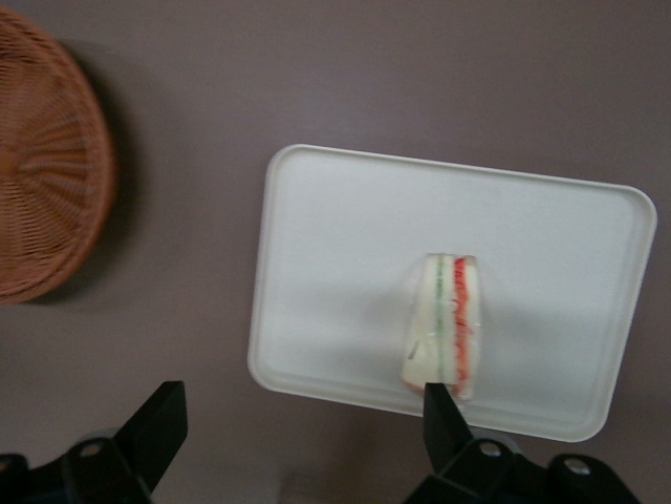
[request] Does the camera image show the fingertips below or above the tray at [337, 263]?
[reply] below
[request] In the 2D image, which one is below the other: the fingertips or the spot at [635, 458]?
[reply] the spot at [635, 458]
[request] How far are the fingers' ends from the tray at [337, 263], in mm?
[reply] approx 271 mm
